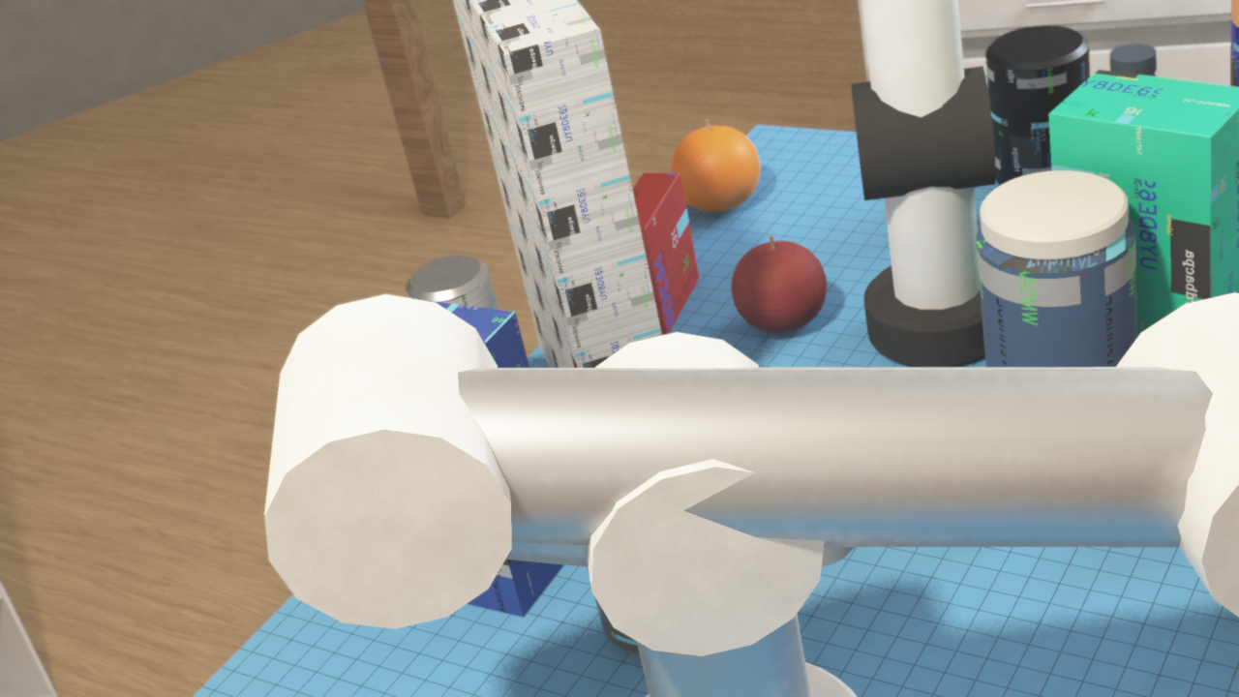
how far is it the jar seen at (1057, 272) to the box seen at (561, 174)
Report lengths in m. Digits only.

0.281

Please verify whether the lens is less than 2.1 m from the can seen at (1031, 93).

Yes.

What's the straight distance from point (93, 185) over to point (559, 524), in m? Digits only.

3.309

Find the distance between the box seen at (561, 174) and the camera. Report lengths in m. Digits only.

0.930

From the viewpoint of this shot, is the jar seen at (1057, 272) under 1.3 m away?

Yes.

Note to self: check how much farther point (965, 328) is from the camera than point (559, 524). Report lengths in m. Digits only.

0.405

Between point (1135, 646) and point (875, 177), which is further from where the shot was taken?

point (875, 177)

